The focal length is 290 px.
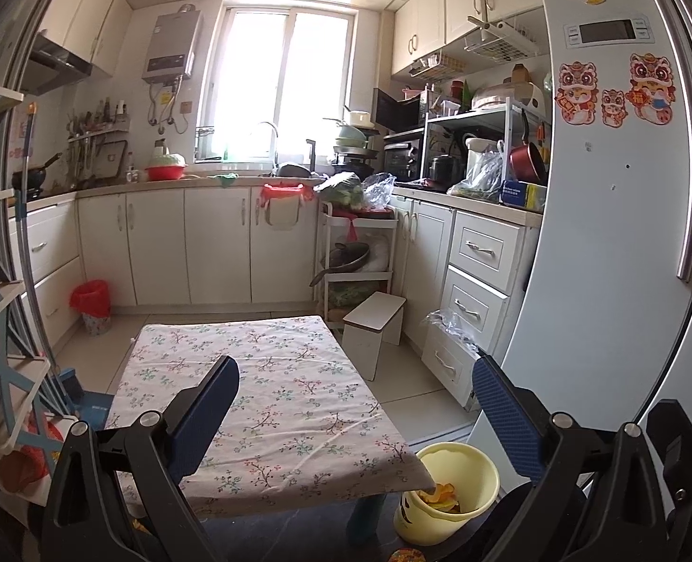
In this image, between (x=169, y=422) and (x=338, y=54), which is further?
(x=338, y=54)

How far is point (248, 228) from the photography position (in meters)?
1.47

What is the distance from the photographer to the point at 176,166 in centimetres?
136.6

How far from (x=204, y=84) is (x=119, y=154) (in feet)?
2.52

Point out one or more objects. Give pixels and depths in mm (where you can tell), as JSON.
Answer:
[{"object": "yellow bin", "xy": [450, 494], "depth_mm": 581}, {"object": "floral-clothed table", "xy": [280, 394], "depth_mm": 501}, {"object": "fridge", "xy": [615, 252]}]

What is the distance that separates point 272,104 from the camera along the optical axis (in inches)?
70.39

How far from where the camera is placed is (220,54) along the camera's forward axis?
5.000ft

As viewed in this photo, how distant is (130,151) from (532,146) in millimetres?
2347

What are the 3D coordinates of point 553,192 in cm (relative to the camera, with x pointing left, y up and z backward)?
(-43.4, 18.5, -47.7)

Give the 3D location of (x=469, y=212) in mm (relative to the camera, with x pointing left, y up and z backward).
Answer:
(-436, 242, -946)

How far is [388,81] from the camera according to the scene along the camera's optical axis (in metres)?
1.80

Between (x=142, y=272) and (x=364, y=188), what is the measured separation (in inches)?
51.96

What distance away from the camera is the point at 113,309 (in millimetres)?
1352

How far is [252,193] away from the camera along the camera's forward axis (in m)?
1.41

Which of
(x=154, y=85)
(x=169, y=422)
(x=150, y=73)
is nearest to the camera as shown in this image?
(x=169, y=422)

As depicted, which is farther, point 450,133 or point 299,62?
point 299,62

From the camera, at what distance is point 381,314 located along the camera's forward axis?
123.6cm

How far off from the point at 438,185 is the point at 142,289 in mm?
1720
